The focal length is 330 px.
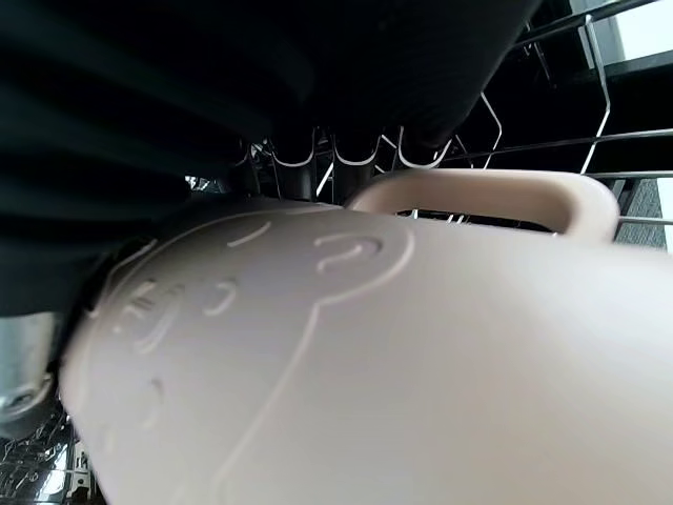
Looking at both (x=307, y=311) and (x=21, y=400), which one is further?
(x=21, y=400)

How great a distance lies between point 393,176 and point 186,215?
5.7 centimetres

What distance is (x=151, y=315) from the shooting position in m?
0.07

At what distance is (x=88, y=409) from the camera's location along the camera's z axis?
0.207 feet

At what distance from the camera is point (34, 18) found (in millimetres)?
37

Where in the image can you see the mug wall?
(314, 346)

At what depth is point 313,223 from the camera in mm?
67

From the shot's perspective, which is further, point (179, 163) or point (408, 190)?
point (408, 190)

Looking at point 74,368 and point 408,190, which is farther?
point 408,190

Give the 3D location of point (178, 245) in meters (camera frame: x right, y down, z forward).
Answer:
(-0.031, -0.006, 0.072)

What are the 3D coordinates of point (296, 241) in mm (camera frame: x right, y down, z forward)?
(-5, -6, 64)

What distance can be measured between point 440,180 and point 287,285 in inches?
2.27

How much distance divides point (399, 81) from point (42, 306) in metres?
0.08

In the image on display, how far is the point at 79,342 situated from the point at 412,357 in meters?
0.07

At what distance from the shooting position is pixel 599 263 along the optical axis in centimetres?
4.7

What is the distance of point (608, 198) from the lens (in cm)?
6.9

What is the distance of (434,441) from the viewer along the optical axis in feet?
0.13

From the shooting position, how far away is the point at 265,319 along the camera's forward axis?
0.179 ft
